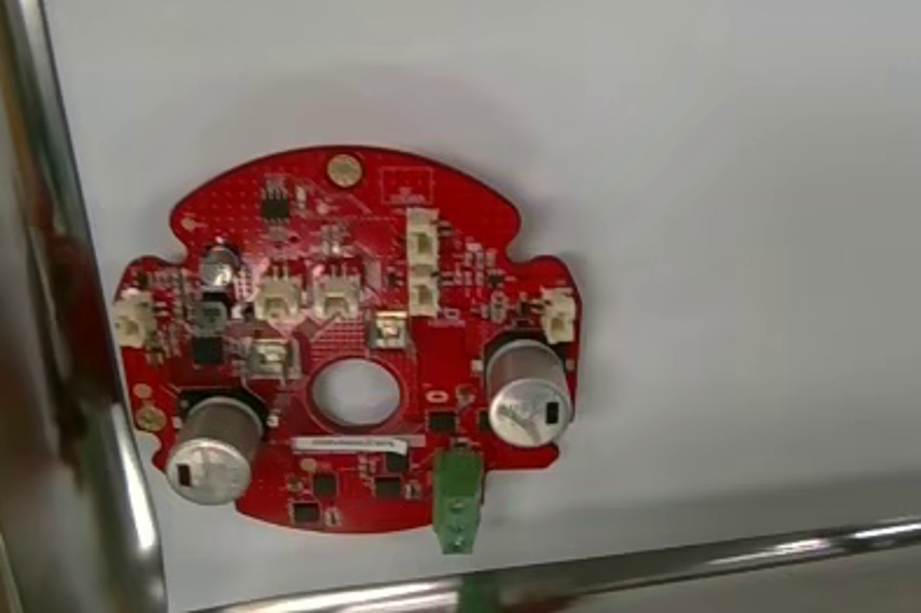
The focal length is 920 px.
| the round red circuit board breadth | 9.1 centimeters. |
